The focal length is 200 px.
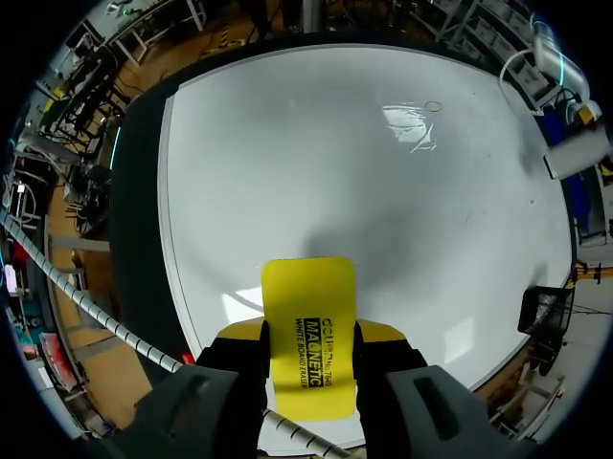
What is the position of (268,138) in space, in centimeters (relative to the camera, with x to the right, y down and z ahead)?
(-4.5, -10.2, 19.5)

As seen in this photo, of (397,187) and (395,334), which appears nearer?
(395,334)

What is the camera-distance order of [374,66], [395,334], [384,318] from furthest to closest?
[374,66] → [384,318] → [395,334]

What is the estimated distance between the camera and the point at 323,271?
0.321 feet

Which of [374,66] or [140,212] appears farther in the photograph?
[374,66]

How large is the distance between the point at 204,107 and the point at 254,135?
0.10m

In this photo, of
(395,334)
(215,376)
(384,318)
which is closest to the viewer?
(215,376)

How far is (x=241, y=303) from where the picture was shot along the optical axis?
0.18 m

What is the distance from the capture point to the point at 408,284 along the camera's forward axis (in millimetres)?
180

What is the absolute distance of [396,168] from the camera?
19.2 cm

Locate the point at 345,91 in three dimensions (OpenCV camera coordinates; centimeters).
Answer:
(4.2, -17.7, 20.2)

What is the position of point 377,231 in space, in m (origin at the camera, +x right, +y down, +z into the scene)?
(0.063, -0.002, 0.185)

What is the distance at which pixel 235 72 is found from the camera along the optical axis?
0.21m

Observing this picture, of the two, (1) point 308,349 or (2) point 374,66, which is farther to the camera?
(2) point 374,66

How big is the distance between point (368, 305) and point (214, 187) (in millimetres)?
194

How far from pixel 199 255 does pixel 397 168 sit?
22.3 cm

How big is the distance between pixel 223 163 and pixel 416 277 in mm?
232

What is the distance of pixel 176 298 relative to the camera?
17.7 centimetres

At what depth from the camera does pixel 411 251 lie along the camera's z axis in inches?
7.20

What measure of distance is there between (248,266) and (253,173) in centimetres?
9.1

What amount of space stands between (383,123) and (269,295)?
21.5 centimetres

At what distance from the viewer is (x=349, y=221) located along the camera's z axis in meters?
0.19

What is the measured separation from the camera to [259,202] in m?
0.19
